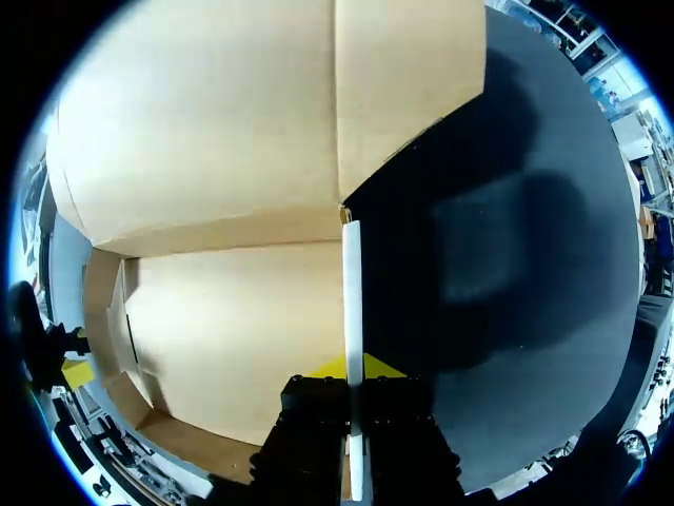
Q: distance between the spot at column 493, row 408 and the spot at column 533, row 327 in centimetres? 6.6 cm
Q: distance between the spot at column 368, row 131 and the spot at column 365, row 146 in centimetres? 1.1 cm
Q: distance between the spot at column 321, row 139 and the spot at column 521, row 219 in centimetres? 13.6 cm
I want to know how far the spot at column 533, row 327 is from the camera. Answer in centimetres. 11.4 cm
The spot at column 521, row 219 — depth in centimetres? 11.2 cm
